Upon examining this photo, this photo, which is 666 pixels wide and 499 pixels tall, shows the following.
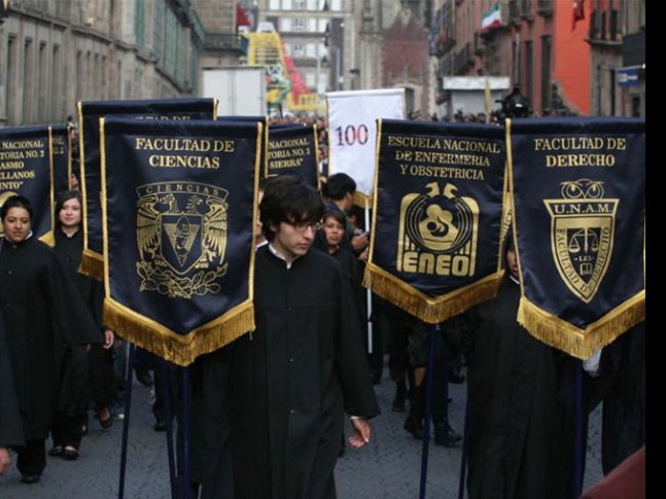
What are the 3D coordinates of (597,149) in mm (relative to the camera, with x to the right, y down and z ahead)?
(1172, -442, 6669)

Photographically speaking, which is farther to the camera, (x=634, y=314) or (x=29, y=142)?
(x=29, y=142)

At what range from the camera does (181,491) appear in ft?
22.4

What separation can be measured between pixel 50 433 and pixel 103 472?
1.25m

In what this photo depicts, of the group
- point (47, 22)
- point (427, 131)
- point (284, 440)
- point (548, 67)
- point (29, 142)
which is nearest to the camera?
point (284, 440)

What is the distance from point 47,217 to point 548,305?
5.07m

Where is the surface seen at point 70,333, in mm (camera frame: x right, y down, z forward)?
(-1541, 495, 8793)

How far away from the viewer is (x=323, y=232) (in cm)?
1032

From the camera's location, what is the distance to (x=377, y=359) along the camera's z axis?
13186mm

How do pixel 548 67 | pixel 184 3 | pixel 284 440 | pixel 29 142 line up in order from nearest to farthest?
pixel 284 440
pixel 29 142
pixel 548 67
pixel 184 3

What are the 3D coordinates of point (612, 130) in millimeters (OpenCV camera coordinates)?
(1240, -529, 6670)

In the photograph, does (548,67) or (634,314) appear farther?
(548,67)

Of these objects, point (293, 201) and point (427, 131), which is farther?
point (427, 131)

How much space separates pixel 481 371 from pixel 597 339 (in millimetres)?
698

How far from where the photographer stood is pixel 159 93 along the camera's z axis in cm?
5255

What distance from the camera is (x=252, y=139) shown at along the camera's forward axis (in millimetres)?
6316

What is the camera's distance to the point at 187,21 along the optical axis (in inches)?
2544

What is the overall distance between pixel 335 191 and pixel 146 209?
548 cm

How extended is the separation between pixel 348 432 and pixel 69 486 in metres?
2.78

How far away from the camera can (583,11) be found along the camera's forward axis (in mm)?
37336

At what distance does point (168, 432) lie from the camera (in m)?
6.59

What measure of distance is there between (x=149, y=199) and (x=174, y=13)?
181 feet

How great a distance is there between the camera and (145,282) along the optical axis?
6299mm
